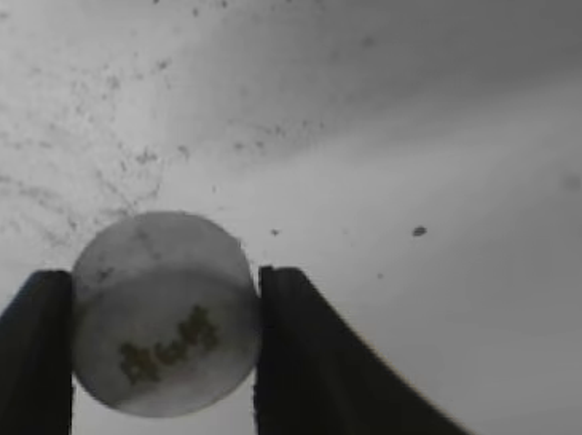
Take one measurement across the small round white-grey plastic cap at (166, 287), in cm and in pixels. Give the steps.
Physical size ≈ 3.1 cm
Endpoints: (166, 212), (166, 418)
Apparent size = 418 − 212 = 206 px
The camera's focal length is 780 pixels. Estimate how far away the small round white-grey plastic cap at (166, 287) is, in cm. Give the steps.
Depth = focal length × physical size ÷ apparent size = 780 × 3.1 ÷ 206 = 11.7 cm
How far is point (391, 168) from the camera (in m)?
0.157
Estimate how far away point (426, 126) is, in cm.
15.1
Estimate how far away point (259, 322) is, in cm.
11.6
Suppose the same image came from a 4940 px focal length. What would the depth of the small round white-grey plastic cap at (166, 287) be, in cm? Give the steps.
Depth = focal length × physical size ÷ apparent size = 4940 × 3.1 ÷ 206 = 74.3 cm
